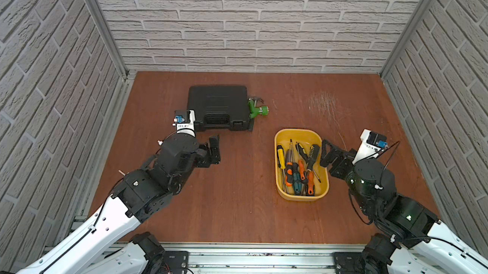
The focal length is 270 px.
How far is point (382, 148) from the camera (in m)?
0.61
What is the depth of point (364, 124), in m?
1.07
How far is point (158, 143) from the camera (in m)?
0.52
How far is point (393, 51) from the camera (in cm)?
115.7
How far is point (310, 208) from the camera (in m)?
0.86
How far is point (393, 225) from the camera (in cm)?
53.1
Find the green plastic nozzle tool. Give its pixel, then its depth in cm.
(254, 111), 106.6 cm
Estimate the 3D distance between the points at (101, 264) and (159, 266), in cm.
16.7
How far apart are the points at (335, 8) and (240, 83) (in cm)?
48.4
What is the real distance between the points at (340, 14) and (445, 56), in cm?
37.5
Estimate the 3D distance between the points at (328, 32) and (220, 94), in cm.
50.4
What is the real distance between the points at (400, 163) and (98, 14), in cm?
121.4
